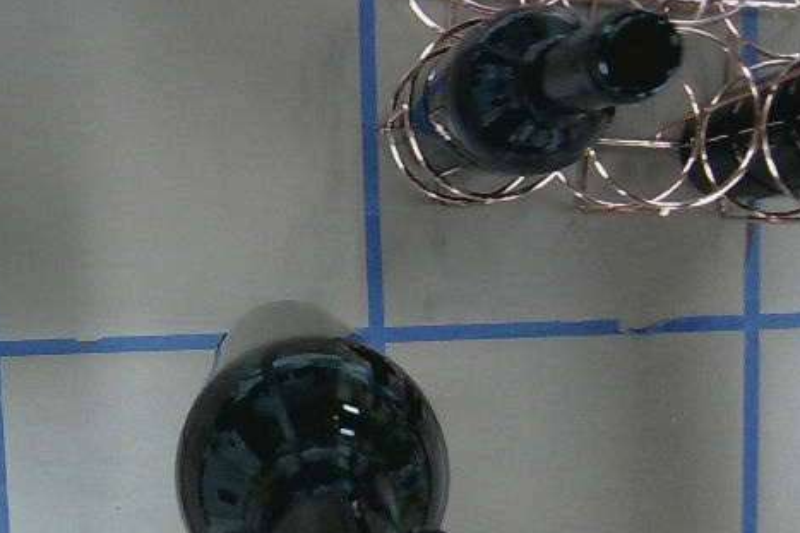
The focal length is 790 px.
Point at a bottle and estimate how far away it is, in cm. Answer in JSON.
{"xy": [533, 84], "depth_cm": 29.3}
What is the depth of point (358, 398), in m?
0.198
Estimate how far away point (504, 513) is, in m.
0.508
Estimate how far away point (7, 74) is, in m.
0.486
